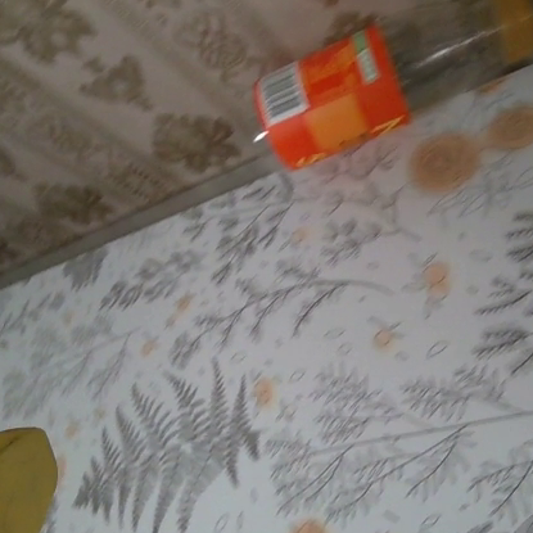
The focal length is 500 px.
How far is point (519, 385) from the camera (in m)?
0.220
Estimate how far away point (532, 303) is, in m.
0.229
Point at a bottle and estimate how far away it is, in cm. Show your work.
Pixel: (346, 95)
Edges: (370, 26), (412, 112)
Apparent span = sqrt((412 - 370)^2 + (112 - 26)^2) = 96 px
True span: about 5.5 cm
Depth = focal length * true span / apparent span = 500 * 5.5 / 96 = 28.6 cm
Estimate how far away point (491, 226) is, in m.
0.252
